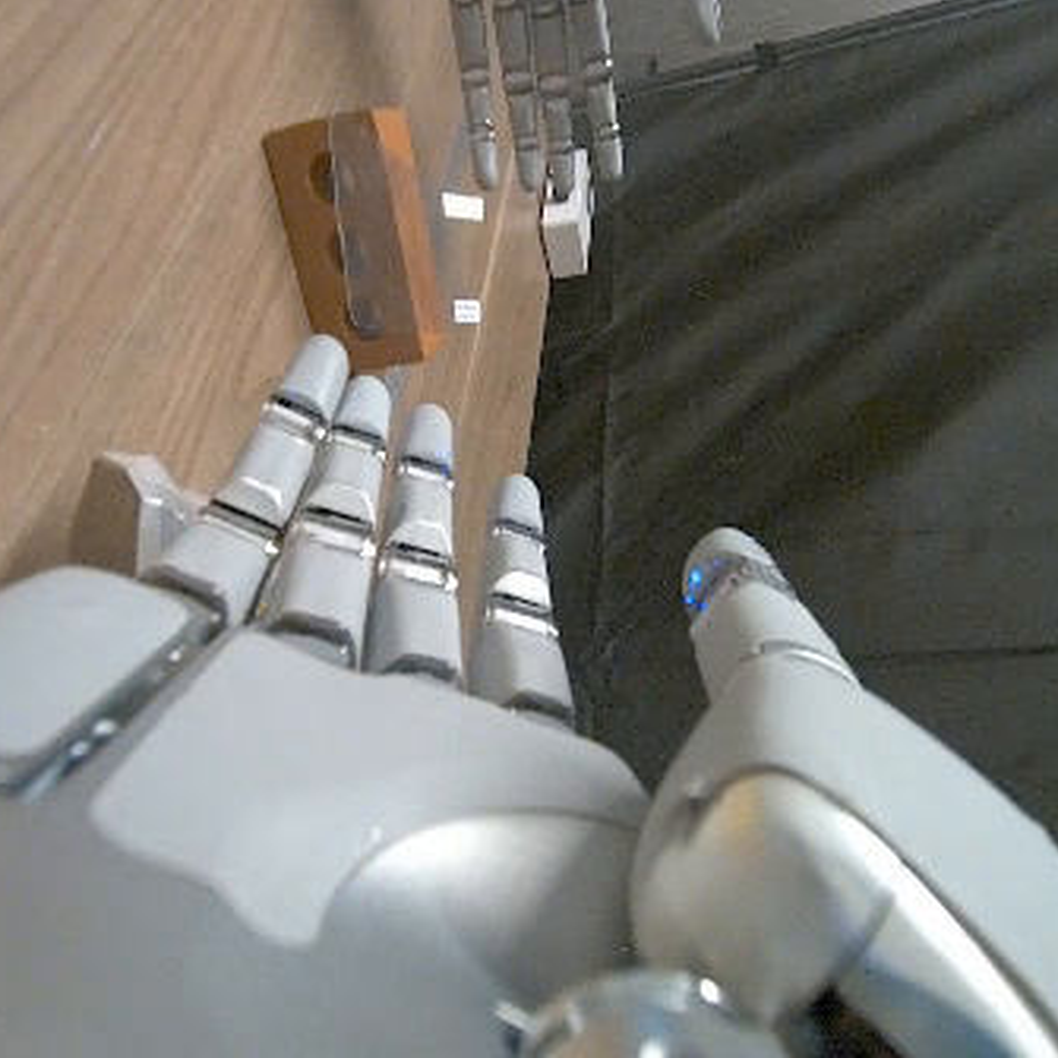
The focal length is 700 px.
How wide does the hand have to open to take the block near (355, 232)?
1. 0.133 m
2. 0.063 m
2
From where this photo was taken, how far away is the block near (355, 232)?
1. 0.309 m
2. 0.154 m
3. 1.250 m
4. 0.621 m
1
